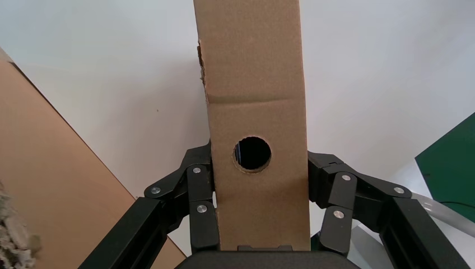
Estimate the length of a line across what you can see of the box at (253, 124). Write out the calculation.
Actual size ≈ 5.1 cm
Endpoints: (209, 127), (305, 121)
Size in the image = √((305 − 209)² + (127 − 121)²) = 96 px
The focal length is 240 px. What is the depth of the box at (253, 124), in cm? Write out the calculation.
Depth = focal length × actual size / size in the image = 240 × 5.1 / 96 = 12.8 cm
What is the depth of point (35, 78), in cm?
25.5
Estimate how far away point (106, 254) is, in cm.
7.9
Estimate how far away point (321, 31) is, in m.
0.310
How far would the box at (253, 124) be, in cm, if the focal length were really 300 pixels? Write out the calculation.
Depth = focal length × actual size / size in the image = 300 × 5.1 / 96 = 15.9 cm
